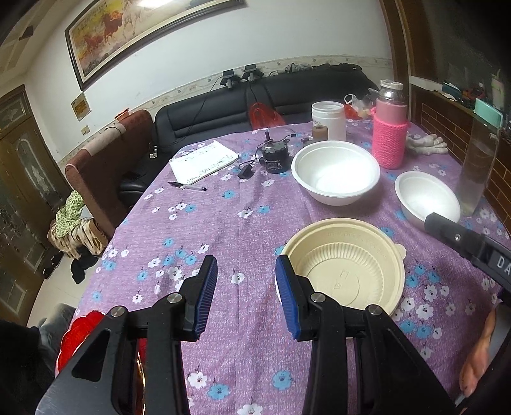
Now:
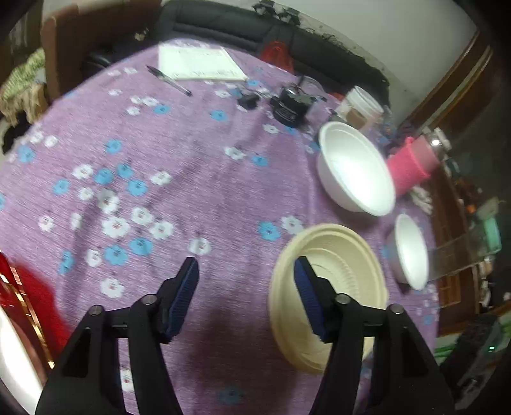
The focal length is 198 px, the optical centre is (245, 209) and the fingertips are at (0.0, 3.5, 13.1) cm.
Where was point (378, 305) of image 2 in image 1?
[395, 260]
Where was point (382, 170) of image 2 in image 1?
[360, 154]
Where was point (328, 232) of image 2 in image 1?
[316, 230]
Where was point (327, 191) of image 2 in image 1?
[321, 202]
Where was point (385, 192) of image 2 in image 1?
[370, 169]
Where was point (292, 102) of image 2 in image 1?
[271, 155]
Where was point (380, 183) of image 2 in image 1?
[365, 163]
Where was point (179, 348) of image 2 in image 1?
[234, 345]
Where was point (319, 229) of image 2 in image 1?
[305, 231]
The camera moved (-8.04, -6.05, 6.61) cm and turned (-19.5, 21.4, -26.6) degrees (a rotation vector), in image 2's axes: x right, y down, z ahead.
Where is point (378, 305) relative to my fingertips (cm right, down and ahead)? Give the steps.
Match in image 1: (395, 260)
Lens distortion: too large to triangulate
Estimated depth ≈ 15.8 cm
Right of the camera ≈ 14.4 cm
Down from the camera ≈ 10.3 cm
From the fingertips = (right, down, depth) − fingertips = (14.4, 10.3, 15.8) − (0.0, 3.5, 13.1) = (14.4, 6.8, 2.7) cm
Would the fingertips close on that exact spot? no
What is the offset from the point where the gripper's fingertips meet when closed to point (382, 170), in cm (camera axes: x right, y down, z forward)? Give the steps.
Match in image 1: (360, 154)
Lens distortion: too large to triangulate
Estimated depth ≈ 25.4 cm
Right of the camera ≈ 21.7 cm
Down from the camera ≈ -6.2 cm
From the fingertips = (right, down, depth) − fingertips = (21.7, -6.2, 25.4) − (0.0, 3.5, 13.1) = (21.7, -9.7, 12.3) cm
Would the fingertips close on that exact spot? no
